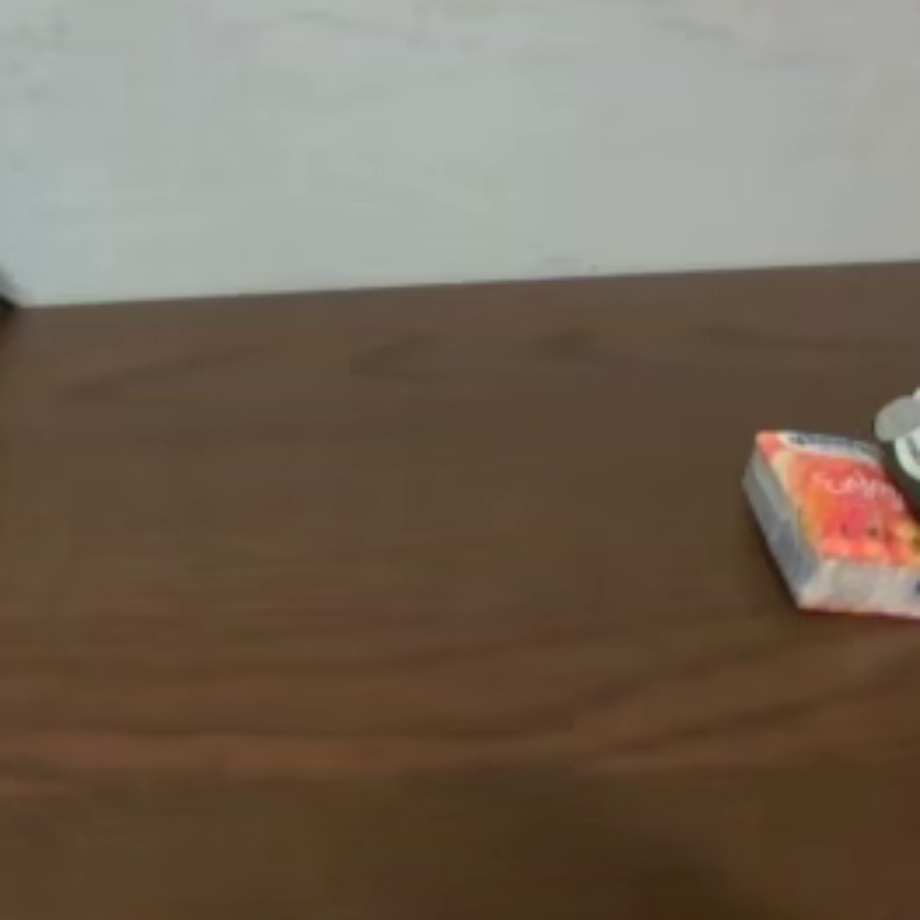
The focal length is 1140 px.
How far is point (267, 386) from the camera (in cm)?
52.6
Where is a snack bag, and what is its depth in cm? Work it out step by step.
Location: (858, 554)
Opposite edges: (761, 434), (913, 618)
Size in the image = √((913 − 761)² + (618 − 434)²) = 239 px
Real size ≈ 7.9 cm
Distance = focal length × real size / size in the image = 1140 × 7.9 / 239 = 37.7 cm
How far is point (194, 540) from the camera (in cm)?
42.5
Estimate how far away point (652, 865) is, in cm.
28.9
